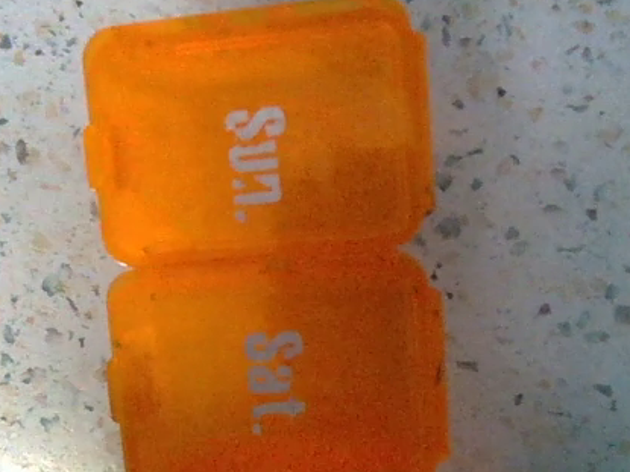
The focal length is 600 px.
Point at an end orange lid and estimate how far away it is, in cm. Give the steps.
Location: (264, 129)
Edge pixels: (87, 154), (427, 113)
Size in pixels = sqrt((427 - 87)**2 + (154 - 113)**2) = 342 px
Real size ~ 4.0 cm
Depth = focal length * real size / size in pixels = 600 * 4.0 / 342 = 7.0 cm
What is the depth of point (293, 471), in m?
0.072
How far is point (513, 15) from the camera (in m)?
0.086
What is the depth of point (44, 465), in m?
0.101
